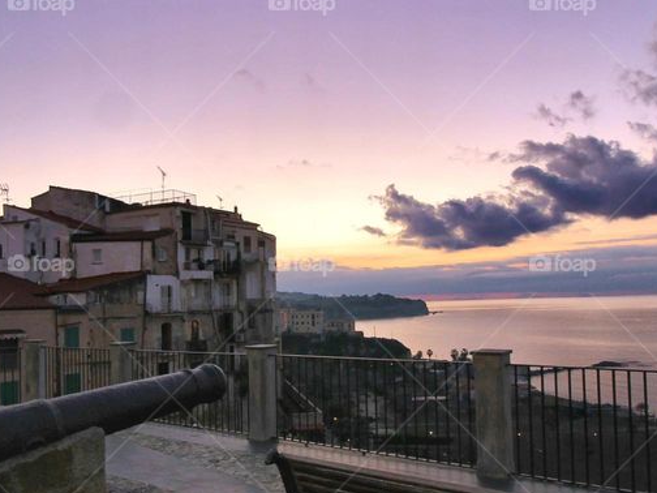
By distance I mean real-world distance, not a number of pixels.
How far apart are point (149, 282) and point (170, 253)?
15.1ft

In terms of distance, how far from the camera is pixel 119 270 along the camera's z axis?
4242 centimetres

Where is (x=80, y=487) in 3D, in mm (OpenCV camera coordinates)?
(-1779, 1721, 4165)

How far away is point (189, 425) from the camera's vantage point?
383 inches

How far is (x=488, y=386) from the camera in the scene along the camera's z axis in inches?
261

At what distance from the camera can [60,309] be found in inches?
1394

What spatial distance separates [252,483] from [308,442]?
1889 millimetres

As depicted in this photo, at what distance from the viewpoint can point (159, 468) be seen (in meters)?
7.27

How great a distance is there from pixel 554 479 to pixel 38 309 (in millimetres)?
33172

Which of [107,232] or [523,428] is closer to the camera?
[523,428]

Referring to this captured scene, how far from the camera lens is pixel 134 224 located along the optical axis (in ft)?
158

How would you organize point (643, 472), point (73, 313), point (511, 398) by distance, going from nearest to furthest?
point (511, 398)
point (643, 472)
point (73, 313)

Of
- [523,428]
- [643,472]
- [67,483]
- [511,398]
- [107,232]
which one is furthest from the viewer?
[107,232]

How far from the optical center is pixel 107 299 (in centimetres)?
3832

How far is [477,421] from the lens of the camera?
6.61 metres

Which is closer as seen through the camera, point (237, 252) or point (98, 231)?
point (98, 231)

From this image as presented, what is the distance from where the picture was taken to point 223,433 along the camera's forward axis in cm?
924

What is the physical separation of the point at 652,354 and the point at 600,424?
48626 millimetres

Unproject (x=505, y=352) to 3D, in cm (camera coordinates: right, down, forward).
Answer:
(183, 113, 661)

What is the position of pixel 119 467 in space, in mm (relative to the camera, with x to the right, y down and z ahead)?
(-2622, 2765, 7339)

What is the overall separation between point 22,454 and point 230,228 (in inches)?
2131

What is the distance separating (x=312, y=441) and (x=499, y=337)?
66.4m
